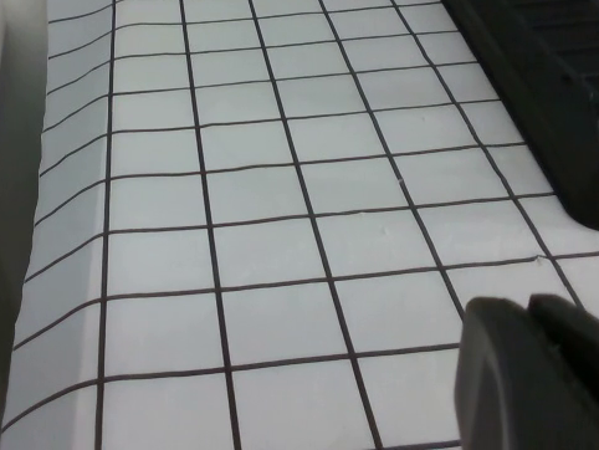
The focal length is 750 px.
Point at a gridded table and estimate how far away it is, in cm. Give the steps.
Position in the image: (240, 228)
Endpoints: (39, 205), (558, 205)
Span in pixels = 558 - 39 = 519 px
Physical span ≈ 25.9 cm
Distance from the camera = focal length * physical span / span in pixels = 750 * 25.9 / 519 = 37.4 cm
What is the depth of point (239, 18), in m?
0.532
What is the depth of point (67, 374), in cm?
30.4
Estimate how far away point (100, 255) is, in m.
0.355
